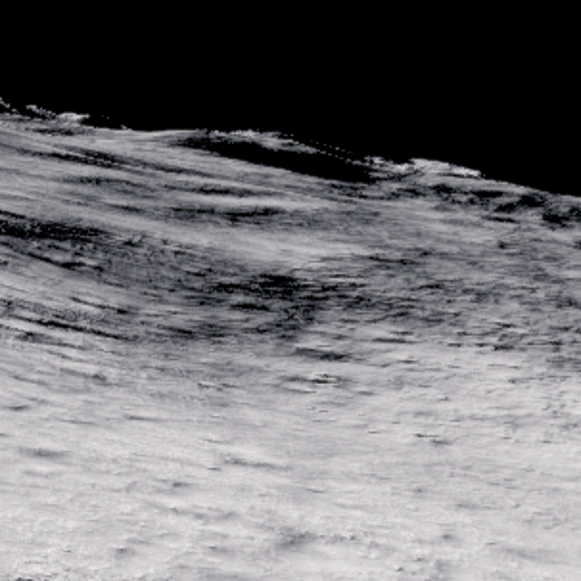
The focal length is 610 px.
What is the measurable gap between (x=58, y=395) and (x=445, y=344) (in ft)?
75.2

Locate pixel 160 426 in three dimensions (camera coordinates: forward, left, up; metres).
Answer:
(13.16, 2.92, -3.02)

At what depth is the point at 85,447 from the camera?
1027 cm

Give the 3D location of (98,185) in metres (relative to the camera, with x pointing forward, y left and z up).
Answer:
(65.25, 21.15, 11.40)

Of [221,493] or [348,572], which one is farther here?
[221,493]

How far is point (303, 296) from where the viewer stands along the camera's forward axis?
1443 inches

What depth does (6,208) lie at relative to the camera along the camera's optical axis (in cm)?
3805

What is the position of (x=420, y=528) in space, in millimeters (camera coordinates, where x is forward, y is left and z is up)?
(10662, -2152, -4073)

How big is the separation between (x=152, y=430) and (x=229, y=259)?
1176 inches

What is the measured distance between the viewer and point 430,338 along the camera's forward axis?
108 feet

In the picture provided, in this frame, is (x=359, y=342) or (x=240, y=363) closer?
(x=240, y=363)

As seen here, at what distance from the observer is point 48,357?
16.5 meters

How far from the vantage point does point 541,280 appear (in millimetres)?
58333

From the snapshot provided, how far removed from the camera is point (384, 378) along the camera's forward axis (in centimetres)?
2458

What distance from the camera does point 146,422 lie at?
13175 mm

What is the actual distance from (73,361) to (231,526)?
9969 mm

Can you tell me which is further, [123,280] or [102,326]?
[123,280]

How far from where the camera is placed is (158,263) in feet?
117

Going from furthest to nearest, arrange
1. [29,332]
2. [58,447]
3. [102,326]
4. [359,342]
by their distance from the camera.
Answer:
[359,342] > [102,326] > [29,332] > [58,447]

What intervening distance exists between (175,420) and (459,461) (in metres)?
7.36

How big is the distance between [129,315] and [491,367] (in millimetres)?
16679

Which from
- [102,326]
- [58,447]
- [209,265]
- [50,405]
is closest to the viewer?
[58,447]

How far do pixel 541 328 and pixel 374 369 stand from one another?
19.1 m
